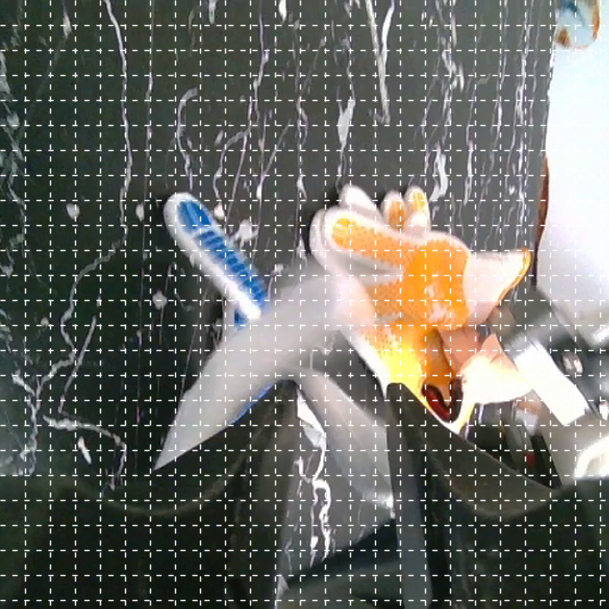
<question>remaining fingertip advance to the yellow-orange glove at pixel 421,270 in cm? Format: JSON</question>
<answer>{"answer_cm": 17.0}</answer>
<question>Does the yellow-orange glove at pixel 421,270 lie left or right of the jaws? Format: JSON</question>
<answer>{"answer": "right"}</answer>
